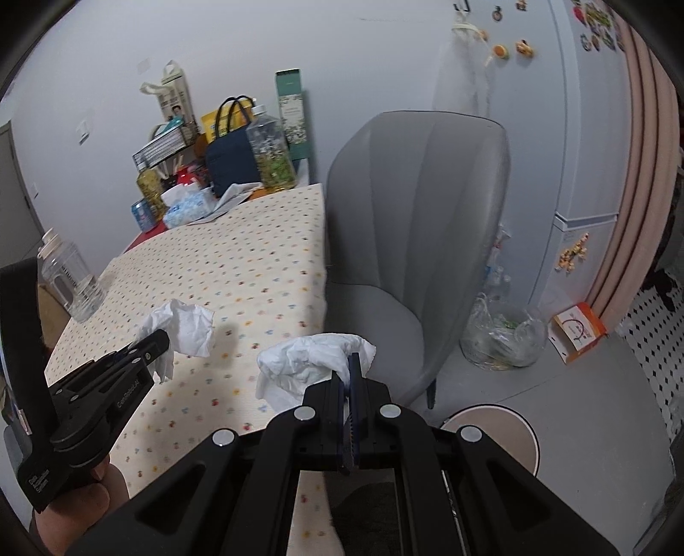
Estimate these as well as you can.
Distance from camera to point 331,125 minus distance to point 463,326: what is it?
By about 444 millimeters.

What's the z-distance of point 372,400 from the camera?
Point 372,400 sits about 89 millimeters away.

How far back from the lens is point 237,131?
Point 237,131 sits about 584 millimeters away.

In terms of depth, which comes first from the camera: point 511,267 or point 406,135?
Point 406,135, I think.

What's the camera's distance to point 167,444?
About 181 millimeters from the camera.

